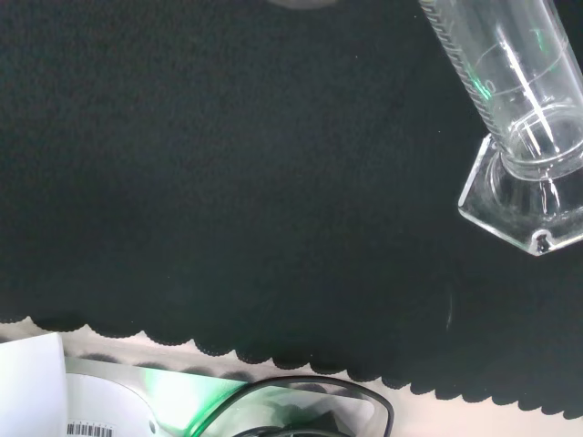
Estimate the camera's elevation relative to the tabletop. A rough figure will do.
The lens's height over the tabletop is 293 mm.
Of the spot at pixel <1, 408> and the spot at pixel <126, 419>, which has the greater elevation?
The one that's higher is the spot at pixel <1, 408>.
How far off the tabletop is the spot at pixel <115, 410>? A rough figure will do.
Relative to the tabletop, the height of the spot at pixel <115, 410> is 19 mm.
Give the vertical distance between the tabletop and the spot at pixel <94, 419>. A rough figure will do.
Relative to the tabletop, the height of the spot at pixel <94, 419> is 26 mm.
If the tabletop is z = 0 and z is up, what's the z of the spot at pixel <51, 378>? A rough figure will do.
Measured up from the tabletop, the spot at pixel <51, 378> is at 31 mm.
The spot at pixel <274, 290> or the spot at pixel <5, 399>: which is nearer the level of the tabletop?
Of the spot at pixel <274, 290> and the spot at pixel <5, 399>, the spot at pixel <274, 290> is lower.
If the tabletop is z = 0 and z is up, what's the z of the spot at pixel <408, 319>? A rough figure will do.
Relative to the tabletop, the height of the spot at pixel <408, 319> is 0 mm.
